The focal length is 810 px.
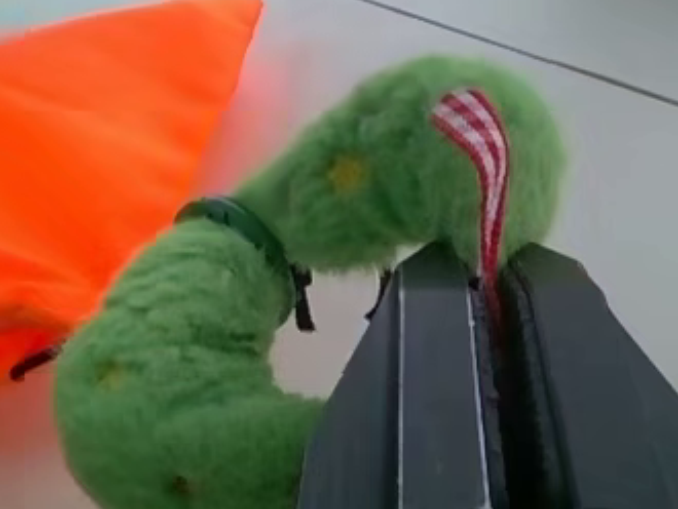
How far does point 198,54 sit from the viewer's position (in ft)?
0.96

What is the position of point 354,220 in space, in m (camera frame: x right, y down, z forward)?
(0.002, -0.005, 0.110)

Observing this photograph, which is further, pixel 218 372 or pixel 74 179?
pixel 74 179

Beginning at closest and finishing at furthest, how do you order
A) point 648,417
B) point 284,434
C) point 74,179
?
1. point 648,417
2. point 284,434
3. point 74,179

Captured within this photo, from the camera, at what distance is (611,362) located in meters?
0.07

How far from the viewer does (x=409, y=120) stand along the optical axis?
103mm

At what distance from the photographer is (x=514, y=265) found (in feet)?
0.30

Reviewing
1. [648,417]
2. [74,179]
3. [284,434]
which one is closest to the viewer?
[648,417]

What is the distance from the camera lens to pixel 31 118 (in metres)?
0.25

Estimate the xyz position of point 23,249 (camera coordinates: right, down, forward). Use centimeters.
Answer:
(-8.4, -0.2, 22.5)

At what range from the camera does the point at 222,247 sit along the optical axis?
0.364ft

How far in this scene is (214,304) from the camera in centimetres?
10.5

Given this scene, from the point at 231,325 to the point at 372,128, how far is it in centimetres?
3.1

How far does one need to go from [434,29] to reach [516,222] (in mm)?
245

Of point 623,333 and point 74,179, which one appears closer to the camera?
point 623,333

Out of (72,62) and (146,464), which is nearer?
(146,464)

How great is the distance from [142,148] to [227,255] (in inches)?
6.30

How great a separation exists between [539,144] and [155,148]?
0.600 feet

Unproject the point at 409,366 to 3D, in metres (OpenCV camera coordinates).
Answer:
(0.006, 0.010, 0.072)

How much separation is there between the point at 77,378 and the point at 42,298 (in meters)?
0.12

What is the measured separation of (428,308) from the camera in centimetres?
8.2

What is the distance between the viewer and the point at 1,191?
238mm

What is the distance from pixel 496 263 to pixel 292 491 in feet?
0.11
